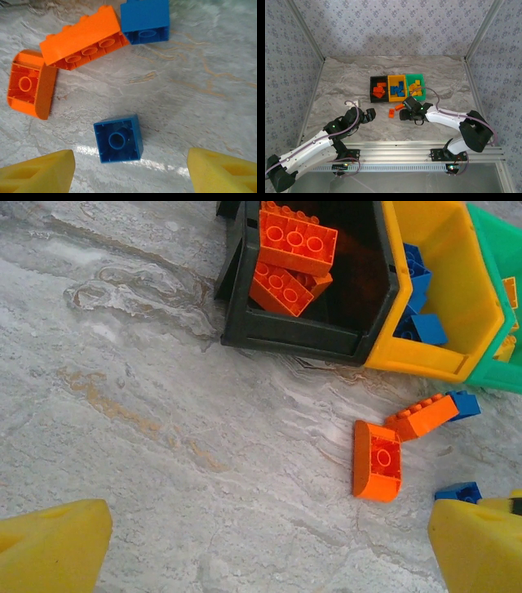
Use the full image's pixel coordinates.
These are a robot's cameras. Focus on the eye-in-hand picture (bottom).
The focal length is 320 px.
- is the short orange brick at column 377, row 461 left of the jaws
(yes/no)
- no
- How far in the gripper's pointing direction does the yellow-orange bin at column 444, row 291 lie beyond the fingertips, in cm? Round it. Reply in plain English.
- The approach depth from the fingertips to the yellow-orange bin at column 444, row 291 is about 27 cm.
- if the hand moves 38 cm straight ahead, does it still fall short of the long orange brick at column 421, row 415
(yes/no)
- no
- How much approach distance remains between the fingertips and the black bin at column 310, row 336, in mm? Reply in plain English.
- The axial distance from the jaws to the black bin at column 310, row 336 is 165 mm.
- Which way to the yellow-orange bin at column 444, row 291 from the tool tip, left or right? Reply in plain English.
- The yellow-orange bin at column 444, row 291 is positioned to the gripper's right.
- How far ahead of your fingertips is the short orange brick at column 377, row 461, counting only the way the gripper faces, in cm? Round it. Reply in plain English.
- For the fingertips to be even with the short orange brick at column 377, row 461, the arm must advance 13 cm.
